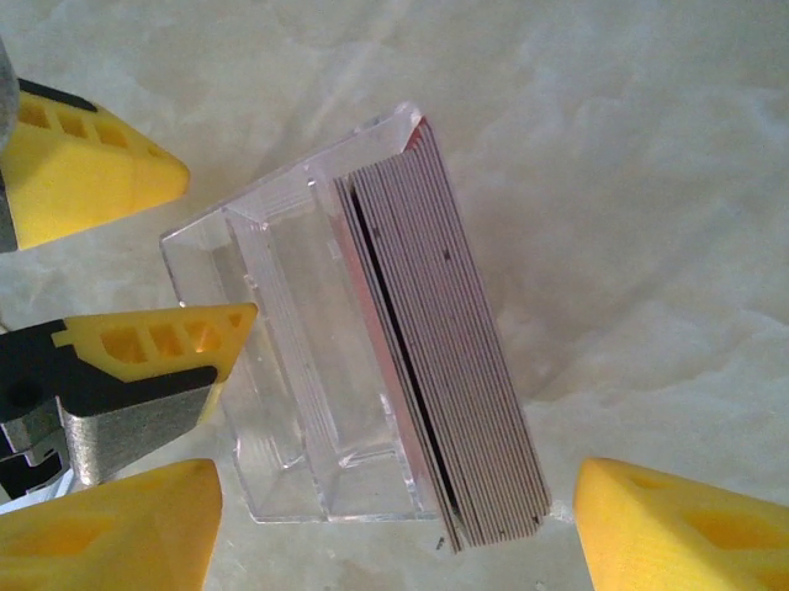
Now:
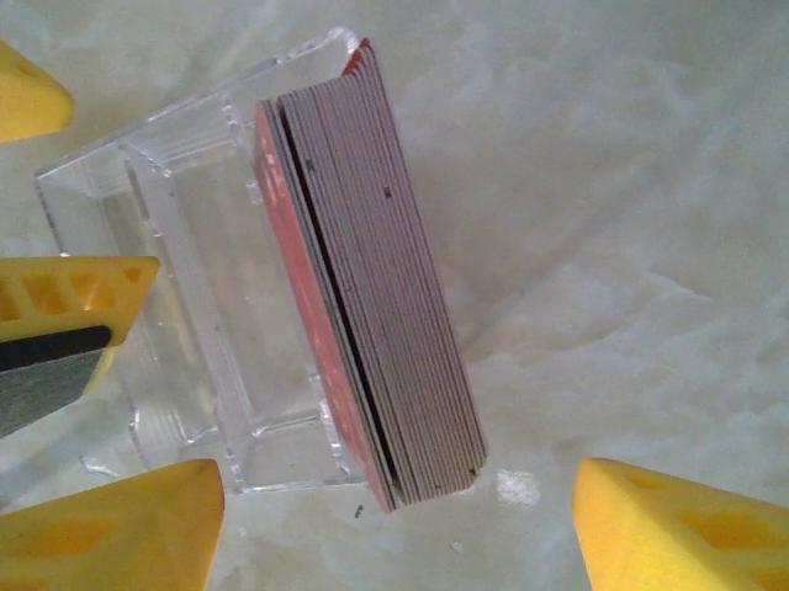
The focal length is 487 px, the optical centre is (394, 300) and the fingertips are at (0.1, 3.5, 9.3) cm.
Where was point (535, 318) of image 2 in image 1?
[617, 356]
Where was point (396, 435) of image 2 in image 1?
[460, 479]
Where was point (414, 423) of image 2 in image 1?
[476, 468]
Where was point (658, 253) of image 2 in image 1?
[753, 289]
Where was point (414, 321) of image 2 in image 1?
[475, 372]
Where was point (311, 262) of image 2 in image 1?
[378, 318]
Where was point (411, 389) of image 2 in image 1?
[472, 436]
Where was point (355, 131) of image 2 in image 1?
[416, 200]
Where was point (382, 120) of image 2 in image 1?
[441, 190]
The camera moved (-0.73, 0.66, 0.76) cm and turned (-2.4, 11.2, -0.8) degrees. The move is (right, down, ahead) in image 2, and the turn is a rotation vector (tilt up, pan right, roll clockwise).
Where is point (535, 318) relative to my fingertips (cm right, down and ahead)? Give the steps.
In image 1: (617, 356)
Lens distortion: small
Corrected for the turn = (617, 356) rotated by (2.4, -11.2, 0.8) degrees = (509, 335)
Shift in x = 509 − 535 = -26 px
Pixels from centre = 509 − 394 = 115 px
Depth = (focal length × move right − pixels from centre × move ahead) ÷ shift = (487 × (-0.73) − 115 × 0.76) ÷ (-26) = (-355.51 − 87.4) ÷ (-26) = -442.91 ÷ (-26) = 17.0 cm
Right of the camera = (x − centre x) × depth ÷ focal length = (535 − 394) × 17.0 ÷ 487 = 4.9 cm
Down from the camera = (y − centre y) × depth ÷ focal length = (318 − 300) × 17.0 ÷ 487 = 0.6 cm
From the fingertips = (right, down, depth) − fingertips = (4.9, 0.6, 17.0) − (0.1, 3.5, 9.3) = (4.8, -2.9, 7.7) cm
Between the fingers? no
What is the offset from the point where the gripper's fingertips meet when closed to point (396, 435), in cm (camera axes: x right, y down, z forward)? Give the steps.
In image 1: (460, 479)
Lens distortion: small
Corrected for the turn = (460, 479) rotated by (2.4, -11.2, 0.8) degrees = (362, 455)
Shift in x = 362 − 396 = -34 px
Pixels from centre = 362 − 394 = -32 px
Depth = (focal length × move right − pixels from centre × move ahead) ÷ shift = (487 × (-0.73) − (-32) × 0.76) ÷ (-34) = (-355.51 − (-24.32)) ÷ (-34) = -331.19 ÷ (-34) = 9.7 cm
Right of the camera = (x − centre x) × depth ÷ focal length = (396 − 394) × 9.7 ÷ 487 = 0.0 cm
Down from the camera = (y − centre y) × depth ÷ focal length = (435 − 300) × 9.7 ÷ 487 = 2.7 cm
From the fingertips = (right, down, depth) − fingertips = (0.0, 2.7, 9.7) − (0.1, 3.5, 9.3) = (-0.1, -0.8, 0.4) cm
Between the fingers? maybe
